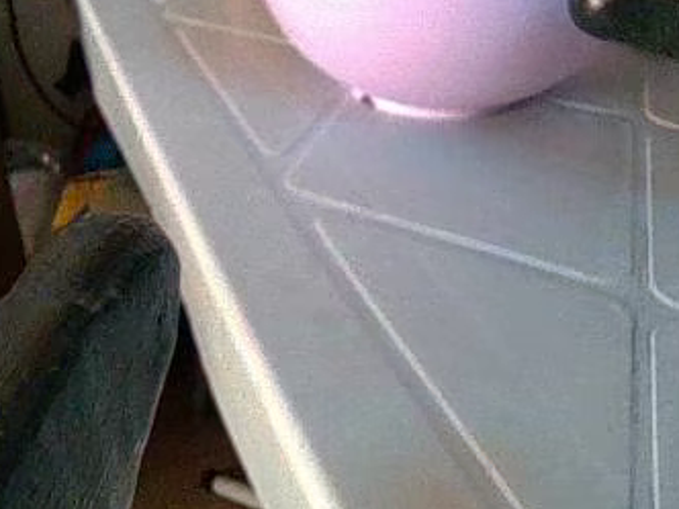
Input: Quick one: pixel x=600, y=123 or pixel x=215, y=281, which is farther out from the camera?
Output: Pixel x=600, y=123
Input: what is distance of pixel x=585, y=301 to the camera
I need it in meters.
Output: 0.198 metres
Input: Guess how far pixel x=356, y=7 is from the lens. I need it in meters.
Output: 0.237 metres
